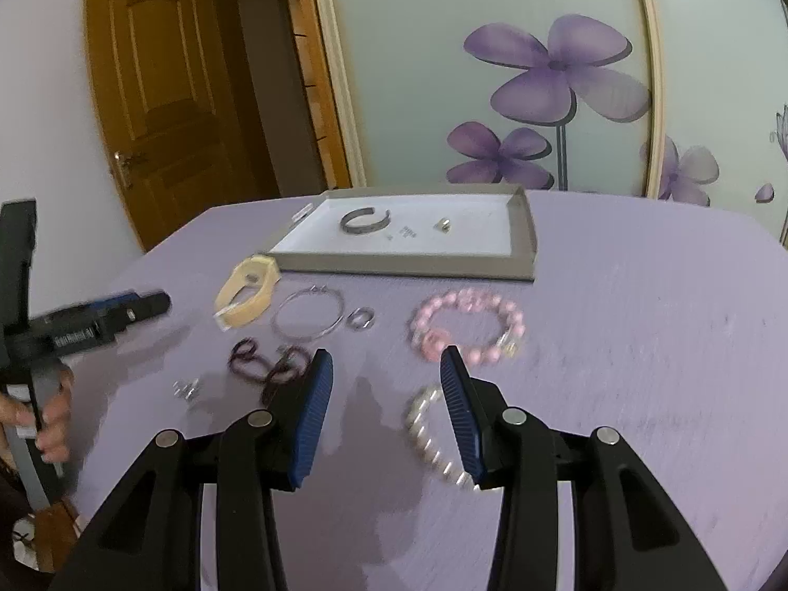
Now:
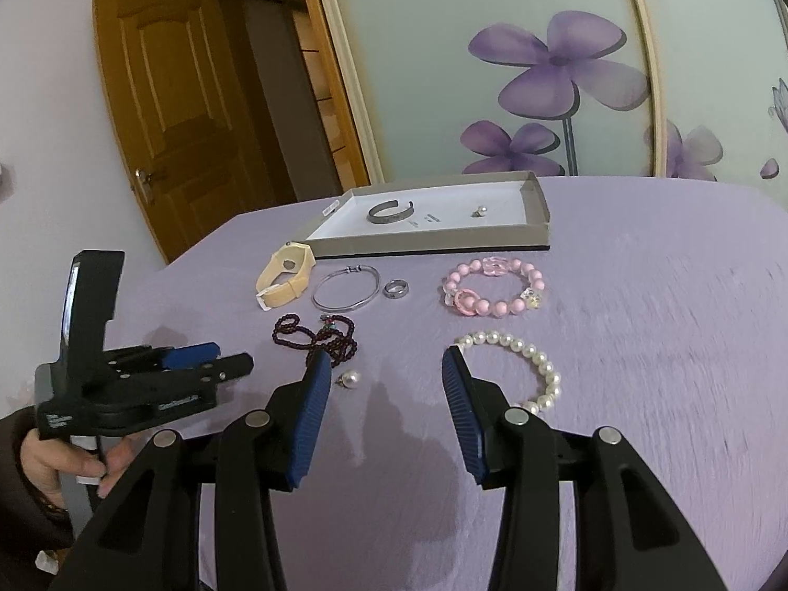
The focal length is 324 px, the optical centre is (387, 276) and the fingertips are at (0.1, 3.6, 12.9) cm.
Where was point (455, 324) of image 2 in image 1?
[422, 368]
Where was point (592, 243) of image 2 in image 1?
[579, 278]
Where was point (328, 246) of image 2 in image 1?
[294, 259]
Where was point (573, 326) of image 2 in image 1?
[550, 382]
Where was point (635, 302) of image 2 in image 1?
[620, 353]
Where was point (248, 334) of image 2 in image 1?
[205, 357]
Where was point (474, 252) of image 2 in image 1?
[450, 280]
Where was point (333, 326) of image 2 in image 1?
[290, 359]
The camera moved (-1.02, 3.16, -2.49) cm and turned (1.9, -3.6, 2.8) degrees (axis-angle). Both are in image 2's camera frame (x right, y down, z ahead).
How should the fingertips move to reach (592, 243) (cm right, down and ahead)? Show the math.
Match in image 1: (579, 278)
Lens distortion: too large to triangulate
Depth ~ 26.3 cm
Right of the camera ~ 19.5 cm
Down from the camera ~ -3.1 cm
From the fingertips = (right, down, depth) - fingertips = (19.5, -3.1, 26.3) - (0.1, 3.6, 12.9) = (19.4, -6.7, 13.4) cm
Would closing now pinch that exact spot? no
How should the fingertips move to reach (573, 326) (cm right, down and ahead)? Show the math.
Match in image 1: (550, 382)
Lens distortion: too large to triangulate
Depth ~ 18.9 cm
Right of the camera ~ 12.4 cm
Down from the camera ~ 3.3 cm
From the fingertips = (right, down, depth) - fingertips = (12.4, 3.3, 18.9) - (0.1, 3.6, 12.9) = (12.3, -0.3, 6.0) cm
Would closing now pinch that exact spot? no
